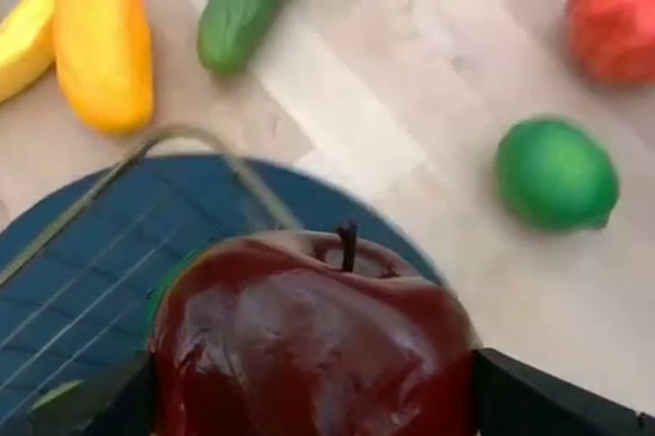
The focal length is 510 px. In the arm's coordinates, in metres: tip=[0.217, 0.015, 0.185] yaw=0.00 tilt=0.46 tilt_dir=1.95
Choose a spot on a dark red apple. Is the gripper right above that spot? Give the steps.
Dark red apple: pixel (314, 391)
Spot straight below the gripper: (309, 368)
Offset right in the picture ~ 0.002 m
Offset up in the picture ~ -0.002 m
Picture right, in the arm's axes = (cos(yaw), sin(yaw)) = (cos(0.00), sin(0.00)) = (1.000, 0.000)
Picture up, in the arm's axes = (-sin(yaw), cos(yaw)) = (0.000, 1.000)
Move = offset right * picture right + offset up * picture up = 0.002 * (1.000, 0.000) + (-0.002) * (0.000, 1.000) = (0.002, -0.002) m
New position = tip + move = (0.217, 0.015) + (0.002, -0.002) = (0.219, 0.013) m
Distance to move = sqrt(0.002**2 + (-0.002)**2) = 0.003 m
Lined up (within 0.02 m)? 0.003 < 0.02, so yes
